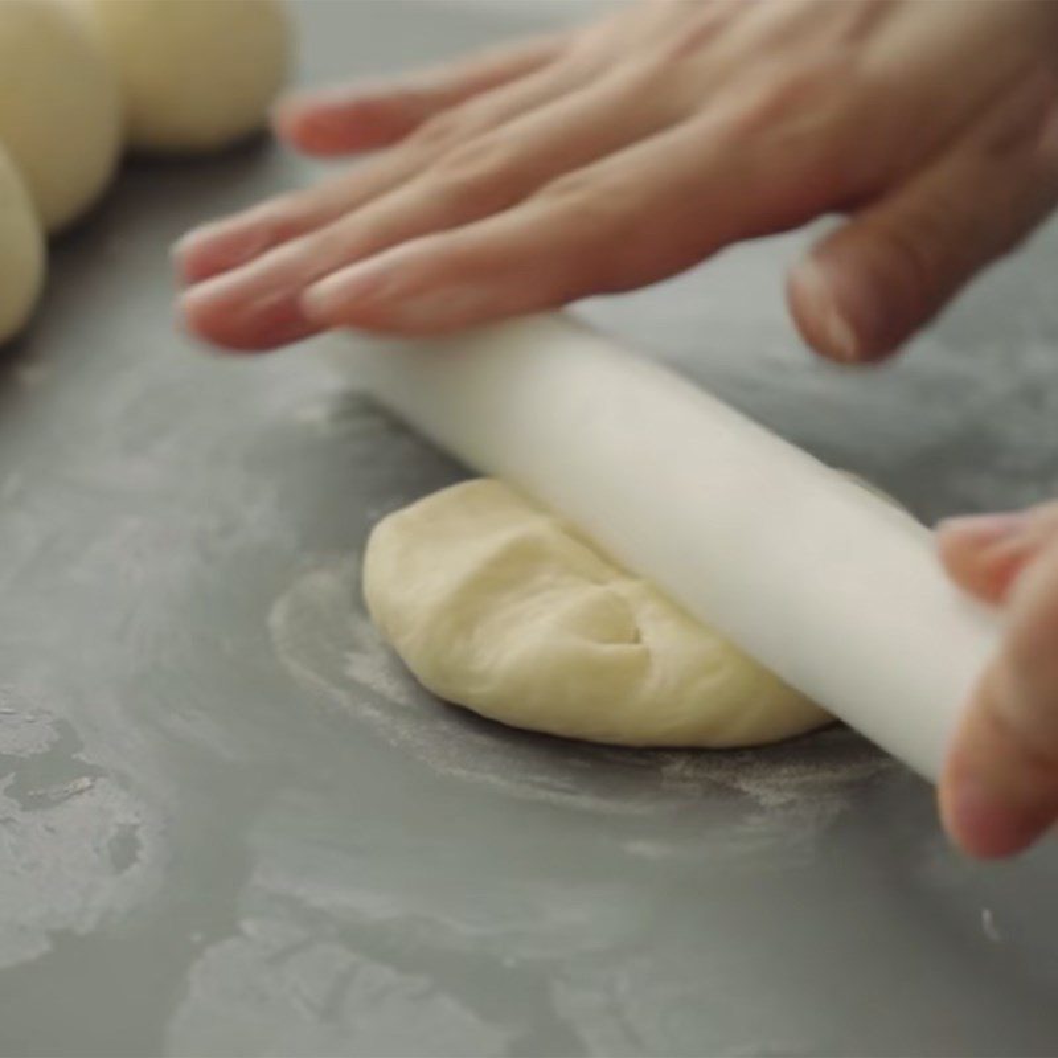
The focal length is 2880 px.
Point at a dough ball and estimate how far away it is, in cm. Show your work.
Pixel: (558, 630)
Edge pixels: (368, 546), (820, 725)
Size in pixels = √((820 - 368)² + (725 - 546)²) = 486 px
Physical size ≈ 8.0 cm
Depth = focal length × physical size / size in pixels = 2880 × 8.0 / 486 = 47.4 cm
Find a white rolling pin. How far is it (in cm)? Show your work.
Pixel: (709, 517)
Edge pixels: (381, 343), (974, 681)
Size in pixels = √((974 - 381)² + (681 - 343)²) = 683 px
Physical size ≈ 11.1 cm
Depth = focal length × physical size / size in pixels = 2880 × 11.1 / 683 = 46.8 cm
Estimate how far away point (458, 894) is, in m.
0.44
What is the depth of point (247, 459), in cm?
53.7
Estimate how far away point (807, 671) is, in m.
0.45
